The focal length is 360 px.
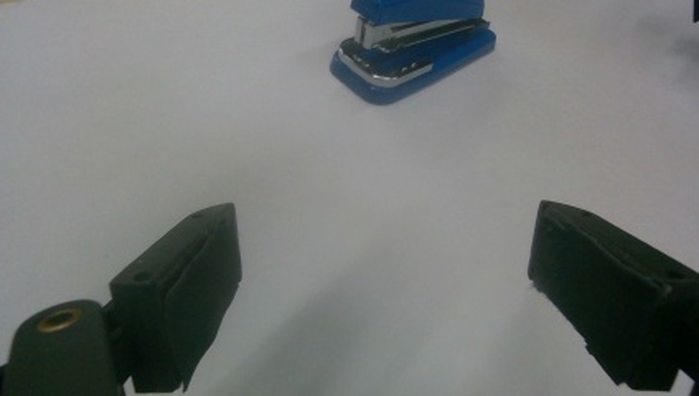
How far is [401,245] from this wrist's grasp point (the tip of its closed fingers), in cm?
6.0

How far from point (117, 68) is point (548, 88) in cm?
29.8

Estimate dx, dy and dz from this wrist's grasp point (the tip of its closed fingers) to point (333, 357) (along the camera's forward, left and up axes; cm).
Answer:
(2.4, 1.6, -5.4)

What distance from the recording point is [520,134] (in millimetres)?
227

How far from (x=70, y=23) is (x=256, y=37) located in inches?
5.23

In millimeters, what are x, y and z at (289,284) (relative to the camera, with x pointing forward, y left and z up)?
(154, 26, -37)

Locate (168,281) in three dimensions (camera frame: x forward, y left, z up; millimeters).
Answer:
(64, 32, -15)

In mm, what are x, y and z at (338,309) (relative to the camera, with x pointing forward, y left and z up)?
(149, 5, -46)

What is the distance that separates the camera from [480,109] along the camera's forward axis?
0.781 feet

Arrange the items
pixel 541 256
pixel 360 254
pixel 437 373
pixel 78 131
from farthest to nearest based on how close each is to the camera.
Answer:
pixel 78 131
pixel 360 254
pixel 437 373
pixel 541 256

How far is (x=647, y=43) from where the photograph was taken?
0.317 meters

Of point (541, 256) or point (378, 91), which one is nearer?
point (541, 256)

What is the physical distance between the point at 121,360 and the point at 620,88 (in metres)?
0.341

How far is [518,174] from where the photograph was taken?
0.205m

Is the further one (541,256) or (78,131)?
(78,131)

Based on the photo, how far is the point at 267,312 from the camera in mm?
145

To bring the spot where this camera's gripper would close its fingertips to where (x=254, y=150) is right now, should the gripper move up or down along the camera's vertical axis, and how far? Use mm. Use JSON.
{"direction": "up", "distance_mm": 34}

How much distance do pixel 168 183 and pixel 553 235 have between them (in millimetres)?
169

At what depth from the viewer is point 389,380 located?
13.4 centimetres

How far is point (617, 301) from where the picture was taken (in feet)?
0.221

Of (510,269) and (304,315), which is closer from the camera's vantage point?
(304,315)

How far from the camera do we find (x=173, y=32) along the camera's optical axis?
0.262m

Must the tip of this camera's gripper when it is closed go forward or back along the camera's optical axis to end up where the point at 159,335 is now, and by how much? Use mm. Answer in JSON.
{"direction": "back", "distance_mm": 51}

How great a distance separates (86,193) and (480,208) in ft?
0.645

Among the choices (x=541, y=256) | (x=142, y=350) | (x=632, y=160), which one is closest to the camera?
(x=142, y=350)

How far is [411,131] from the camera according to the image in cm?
21.9

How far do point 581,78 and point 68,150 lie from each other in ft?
1.129
